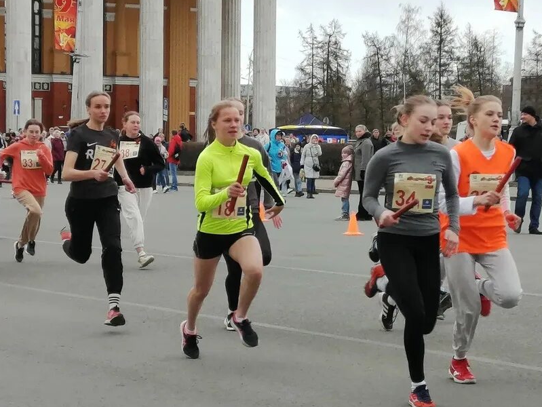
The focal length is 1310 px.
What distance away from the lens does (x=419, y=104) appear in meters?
7.51

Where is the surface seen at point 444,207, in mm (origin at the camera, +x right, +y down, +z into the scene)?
(1027, 22, 7745)

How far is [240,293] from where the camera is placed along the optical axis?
9161 mm

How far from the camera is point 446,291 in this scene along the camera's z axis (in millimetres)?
11074

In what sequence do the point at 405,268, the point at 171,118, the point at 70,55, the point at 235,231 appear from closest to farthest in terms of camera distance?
the point at 405,268, the point at 235,231, the point at 70,55, the point at 171,118

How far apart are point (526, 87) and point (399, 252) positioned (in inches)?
2573

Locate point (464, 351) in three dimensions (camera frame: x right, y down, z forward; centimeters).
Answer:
(120, 92, 809)

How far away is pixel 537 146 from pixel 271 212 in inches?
466

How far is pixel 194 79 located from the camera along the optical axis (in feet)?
238

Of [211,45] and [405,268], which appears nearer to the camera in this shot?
[405,268]

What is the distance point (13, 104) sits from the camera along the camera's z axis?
62.7 m

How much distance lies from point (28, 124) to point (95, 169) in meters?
6.28

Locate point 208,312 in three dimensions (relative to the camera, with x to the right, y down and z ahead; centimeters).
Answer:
(-56, 97, 1167)

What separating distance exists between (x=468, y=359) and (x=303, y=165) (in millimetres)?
27665

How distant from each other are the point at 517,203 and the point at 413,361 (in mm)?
13206

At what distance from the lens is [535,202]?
21039 millimetres

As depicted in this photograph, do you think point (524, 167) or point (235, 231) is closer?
point (235, 231)

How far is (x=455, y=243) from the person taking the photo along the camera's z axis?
7.57 m

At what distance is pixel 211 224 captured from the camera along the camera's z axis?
8.86 m

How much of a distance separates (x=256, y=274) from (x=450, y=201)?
168 centimetres

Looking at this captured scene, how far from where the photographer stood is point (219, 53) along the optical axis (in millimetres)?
66453

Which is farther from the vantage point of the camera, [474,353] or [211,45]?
[211,45]

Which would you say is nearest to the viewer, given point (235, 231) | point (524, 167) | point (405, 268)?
point (405, 268)
